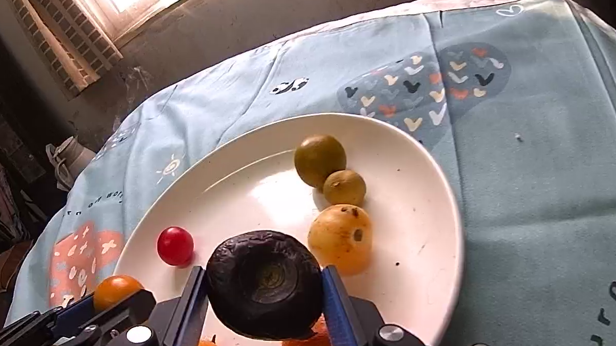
(1) which is narrower irl: the dark wrinkled fruit located at (264, 280) or the small red tomato located at (175, 245)?
Solution: the small red tomato
(2) If the gripper picked up the small red tomato located at (175, 245), would it bring it closer to the camera or farther from the camera to place it at the dark wrinkled fruit located at (264, 280)?
Solution: closer
(3) If we moved the small red tomato located at (175, 245) instead of the camera, which way sideways would it need to go to be horizontally centred in the photo?
Solution: right
